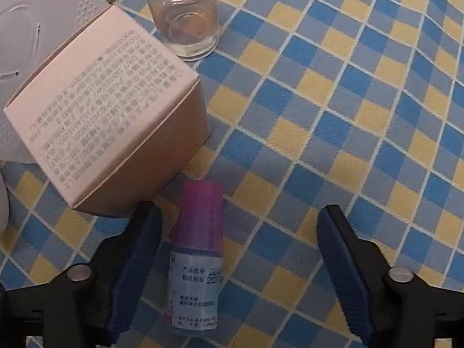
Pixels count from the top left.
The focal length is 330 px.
Q: Width across the small purple-capped dropper bottle at (196, 263), please. Give it in centimetres. Digits only.
A: 1.8
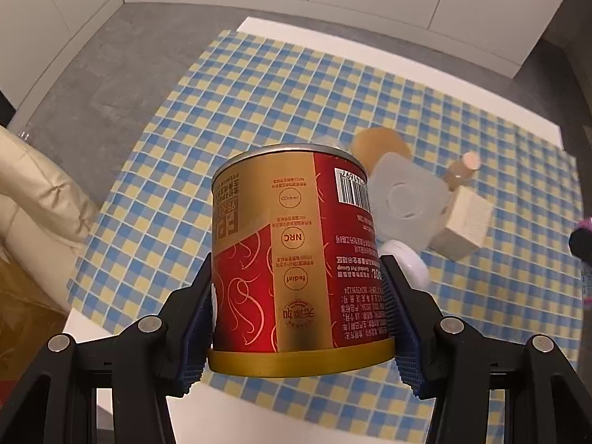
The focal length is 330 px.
Q: Width across the can at (296, 261), please. Give it in centimetres. Digits only.
A: 4.8
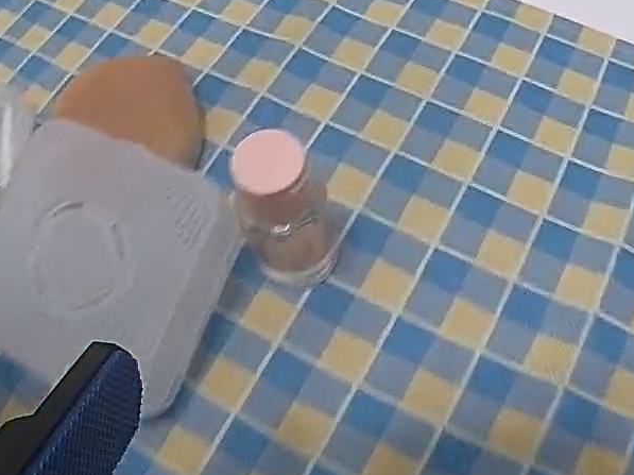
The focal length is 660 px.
Q: Width across the pink cap at (269, 164), please. Give it in centimetres. Digits only.
A: 2.1
